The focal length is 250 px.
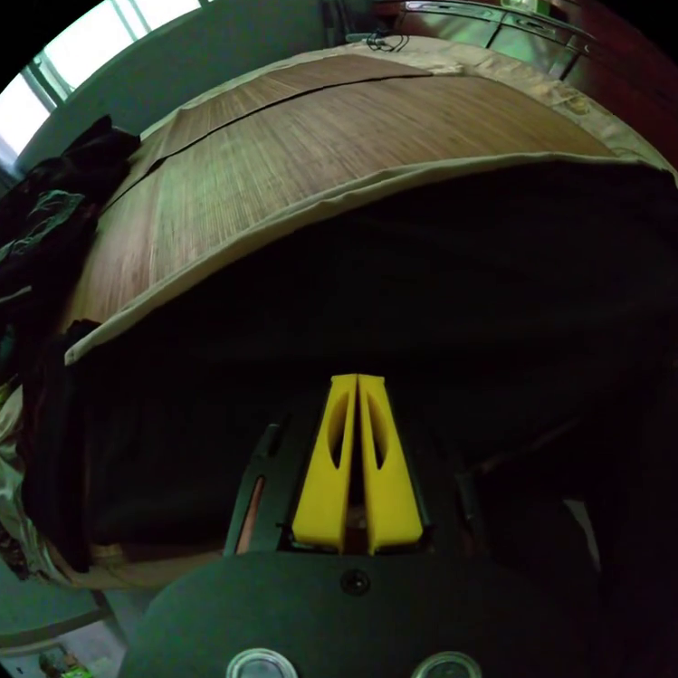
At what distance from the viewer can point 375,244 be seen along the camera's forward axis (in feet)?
0.834

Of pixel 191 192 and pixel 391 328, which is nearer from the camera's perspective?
pixel 391 328

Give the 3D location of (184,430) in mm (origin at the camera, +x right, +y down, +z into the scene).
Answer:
(-161, 87, 223)

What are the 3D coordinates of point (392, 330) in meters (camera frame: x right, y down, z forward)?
(0.046, -0.008, 0.221)

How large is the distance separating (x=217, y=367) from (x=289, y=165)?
36.3cm

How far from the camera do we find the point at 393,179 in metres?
0.281

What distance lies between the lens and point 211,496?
192 mm

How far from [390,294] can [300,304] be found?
8.4 centimetres

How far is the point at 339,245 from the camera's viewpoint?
0.844ft

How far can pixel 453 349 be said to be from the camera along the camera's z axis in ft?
0.678

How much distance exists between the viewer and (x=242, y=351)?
0.238 metres

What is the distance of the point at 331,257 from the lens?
254mm

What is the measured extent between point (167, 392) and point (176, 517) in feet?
0.435

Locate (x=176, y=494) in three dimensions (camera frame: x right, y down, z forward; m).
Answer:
(-0.169, 0.148, 0.196)

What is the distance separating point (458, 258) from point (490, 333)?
0.085 m

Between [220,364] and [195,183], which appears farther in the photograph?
[195,183]

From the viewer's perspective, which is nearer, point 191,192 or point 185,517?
point 185,517

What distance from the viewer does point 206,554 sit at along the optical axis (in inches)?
7.02

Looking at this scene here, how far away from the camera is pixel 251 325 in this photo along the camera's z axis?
0.243 meters

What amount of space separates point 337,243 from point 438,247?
103 millimetres

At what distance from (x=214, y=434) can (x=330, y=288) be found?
17.9cm
